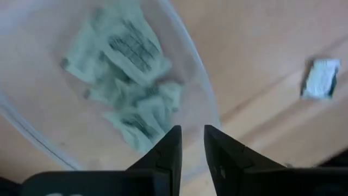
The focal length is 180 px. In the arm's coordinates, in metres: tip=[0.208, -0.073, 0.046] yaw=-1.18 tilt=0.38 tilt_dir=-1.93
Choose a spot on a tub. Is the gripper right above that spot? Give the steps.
Tub: at (32, 130)
Where the gripper would land: (174, 96)
Gap right in the picture ≈ -0.111 m
Gap up in the picture ≈ -0.017 m
Picture right, in the arm's axes = (cos(yaw), sin(yaw)) = (cos(-1.18), sin(-1.18)) = (0.381, -0.925)
Picture up, in the arm's axes = (-sin(yaw), cos(yaw)) = (0.925, 0.381)
Move = gap right * picture right + gap up * picture up = -0.111 * (0.381, -0.925) + (-0.017) * (0.925, 0.381) = (-0.058, 0.096) m
Goal = tip + move = (0.208, -0.073) + (-0.058, 0.096) = (0.150, 0.023) m
Distance to move = sqrt((-0.058)^2 + 0.096^2) = 0.112 m
Lined up (within 0.02 m)? 0.112 >= 0.02, so no
